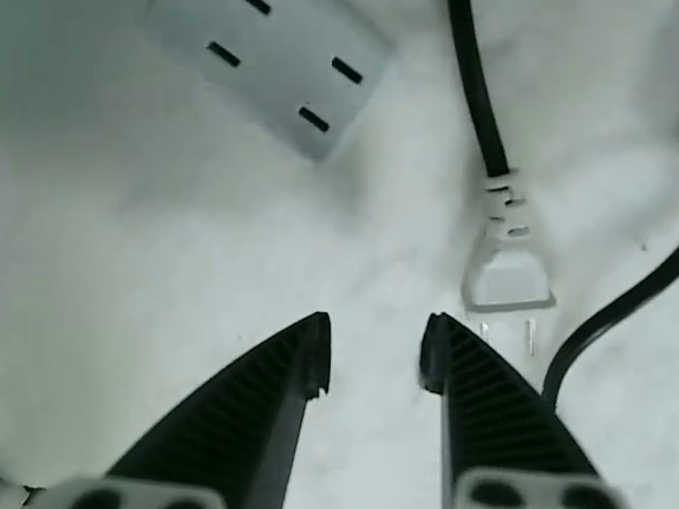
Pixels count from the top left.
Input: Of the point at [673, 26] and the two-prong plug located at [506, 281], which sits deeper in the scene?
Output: two-prong plug located at [506, 281]
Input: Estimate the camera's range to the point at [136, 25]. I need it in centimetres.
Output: 12.5
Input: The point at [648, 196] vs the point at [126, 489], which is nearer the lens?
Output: point at [126, 489]
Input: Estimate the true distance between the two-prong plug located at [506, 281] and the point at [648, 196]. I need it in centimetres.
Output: 4.2
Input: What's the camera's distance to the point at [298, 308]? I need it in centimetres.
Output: 15.7
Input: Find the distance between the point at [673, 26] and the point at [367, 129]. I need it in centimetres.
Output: 7.2
